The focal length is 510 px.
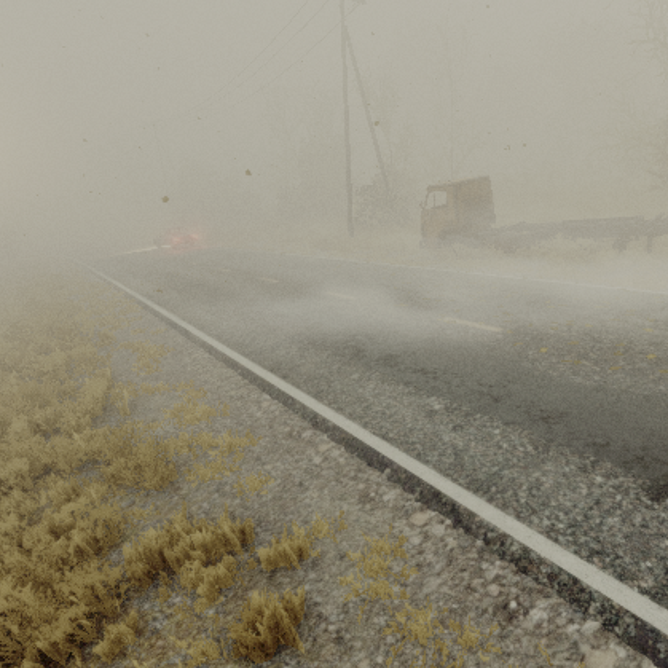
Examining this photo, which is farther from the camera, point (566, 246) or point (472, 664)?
point (566, 246)

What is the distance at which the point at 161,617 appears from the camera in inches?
179

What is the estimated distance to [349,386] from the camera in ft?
26.3

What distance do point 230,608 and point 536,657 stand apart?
250 cm

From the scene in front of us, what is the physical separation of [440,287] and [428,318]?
8.85 ft

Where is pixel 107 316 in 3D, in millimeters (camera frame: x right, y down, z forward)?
(-7568, -603, 18152)

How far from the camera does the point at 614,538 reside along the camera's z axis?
3.99 metres

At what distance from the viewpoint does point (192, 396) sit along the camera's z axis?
9.43m

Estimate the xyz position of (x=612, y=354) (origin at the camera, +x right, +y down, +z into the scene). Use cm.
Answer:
(407, 30, 705)

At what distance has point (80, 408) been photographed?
30.1 feet

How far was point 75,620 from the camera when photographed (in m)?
4.74

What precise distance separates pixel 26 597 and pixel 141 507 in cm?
180

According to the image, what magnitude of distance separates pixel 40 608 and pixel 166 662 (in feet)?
4.13

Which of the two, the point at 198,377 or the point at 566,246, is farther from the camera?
the point at 566,246

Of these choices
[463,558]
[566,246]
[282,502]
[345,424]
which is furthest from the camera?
[566,246]

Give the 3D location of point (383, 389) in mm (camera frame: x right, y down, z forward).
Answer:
(771, 833, 7611)

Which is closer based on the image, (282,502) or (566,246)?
(282,502)

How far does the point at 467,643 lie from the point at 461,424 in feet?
9.46

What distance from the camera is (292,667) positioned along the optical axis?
12.4 feet

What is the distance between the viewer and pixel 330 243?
88.4 ft

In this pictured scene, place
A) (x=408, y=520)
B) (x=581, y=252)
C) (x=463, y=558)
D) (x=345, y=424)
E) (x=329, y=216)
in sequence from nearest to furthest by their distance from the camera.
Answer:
(x=463, y=558), (x=408, y=520), (x=345, y=424), (x=581, y=252), (x=329, y=216)

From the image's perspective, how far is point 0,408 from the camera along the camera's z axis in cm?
914
